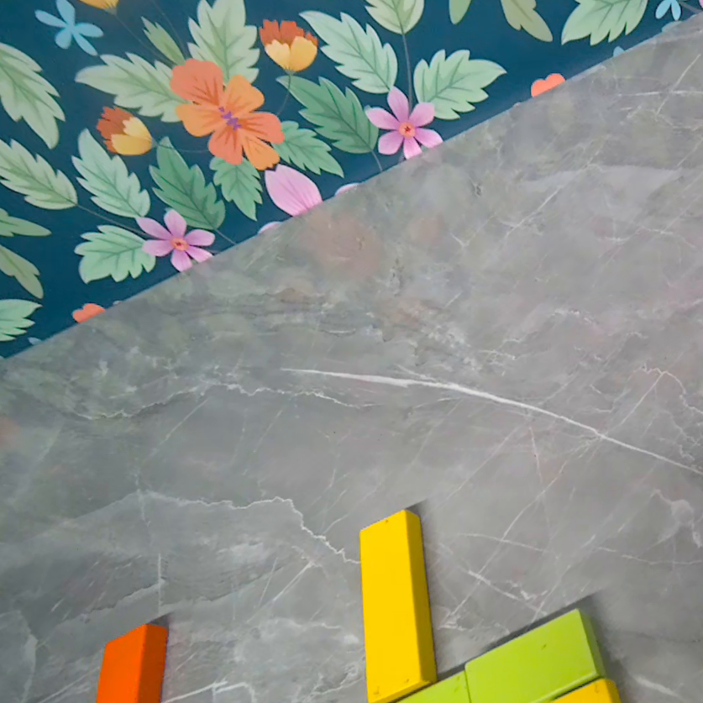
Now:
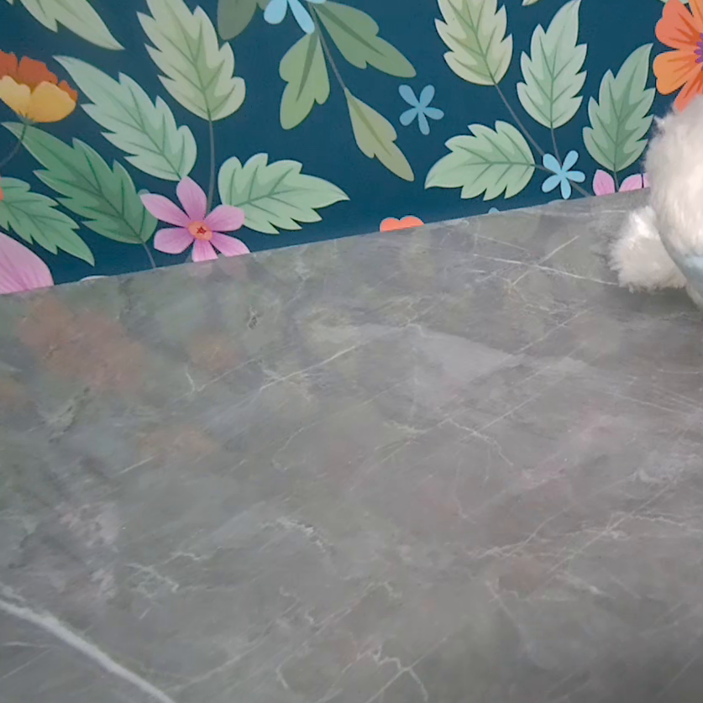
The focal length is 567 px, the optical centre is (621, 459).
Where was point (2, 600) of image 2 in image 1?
[423, 381]
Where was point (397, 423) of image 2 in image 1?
[607, 237]
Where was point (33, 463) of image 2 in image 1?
[390, 311]
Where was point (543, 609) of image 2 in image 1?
out of view
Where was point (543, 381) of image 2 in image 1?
[702, 184]
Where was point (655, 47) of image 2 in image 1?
out of view
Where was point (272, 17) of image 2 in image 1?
out of view
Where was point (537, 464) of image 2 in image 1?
out of view
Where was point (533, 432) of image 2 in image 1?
out of view
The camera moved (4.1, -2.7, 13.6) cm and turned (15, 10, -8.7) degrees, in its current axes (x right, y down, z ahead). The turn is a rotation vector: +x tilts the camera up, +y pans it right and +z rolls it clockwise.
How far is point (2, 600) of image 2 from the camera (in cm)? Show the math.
In image 1: (423, 381)
Lens distortion: small, but non-square pixels can throw off triangulation
Depth by eye ≈ 21.5 cm
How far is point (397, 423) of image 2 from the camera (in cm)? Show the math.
In image 1: (607, 237)
Lens distortion: small, but non-square pixels can throw off triangulation
Depth by eye ≈ 26.8 cm
